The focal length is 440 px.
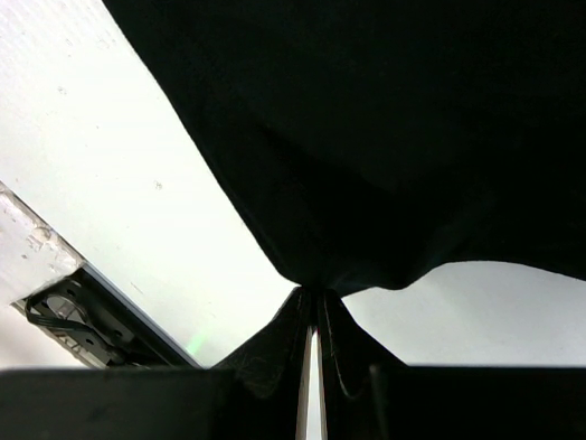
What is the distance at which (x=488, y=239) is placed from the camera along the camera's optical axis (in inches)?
6.26

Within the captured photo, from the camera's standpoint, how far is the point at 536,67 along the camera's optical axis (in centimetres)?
12.4

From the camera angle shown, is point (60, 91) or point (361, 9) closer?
point (361, 9)

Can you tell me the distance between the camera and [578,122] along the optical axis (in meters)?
0.128

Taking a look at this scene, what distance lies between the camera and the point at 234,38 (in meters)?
0.150

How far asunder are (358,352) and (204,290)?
0.167 metres

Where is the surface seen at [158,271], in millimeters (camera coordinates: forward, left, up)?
(245, 74, -28)

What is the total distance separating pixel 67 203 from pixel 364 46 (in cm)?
17.5

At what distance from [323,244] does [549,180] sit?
8.6 centimetres

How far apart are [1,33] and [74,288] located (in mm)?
148

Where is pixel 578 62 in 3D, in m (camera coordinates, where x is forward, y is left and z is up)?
(0.120, -0.080, 0.044)

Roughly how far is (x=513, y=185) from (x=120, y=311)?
0.237 m

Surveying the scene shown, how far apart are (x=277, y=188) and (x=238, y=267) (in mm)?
58

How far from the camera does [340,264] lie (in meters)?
0.183

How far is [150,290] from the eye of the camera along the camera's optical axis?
26.0 cm

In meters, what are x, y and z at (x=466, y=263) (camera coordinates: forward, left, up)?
(0.172, -0.069, -0.017)

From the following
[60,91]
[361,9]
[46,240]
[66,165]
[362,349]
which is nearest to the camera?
[362,349]

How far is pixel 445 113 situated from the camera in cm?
14.0

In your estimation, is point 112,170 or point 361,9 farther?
point 112,170

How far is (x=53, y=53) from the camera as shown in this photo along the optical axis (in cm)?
17.6

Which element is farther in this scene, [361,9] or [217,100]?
[217,100]

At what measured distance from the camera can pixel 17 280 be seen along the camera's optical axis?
304 mm

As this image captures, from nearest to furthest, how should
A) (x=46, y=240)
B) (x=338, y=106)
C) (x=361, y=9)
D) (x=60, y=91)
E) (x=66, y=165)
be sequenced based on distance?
(x=361, y=9)
(x=338, y=106)
(x=60, y=91)
(x=66, y=165)
(x=46, y=240)
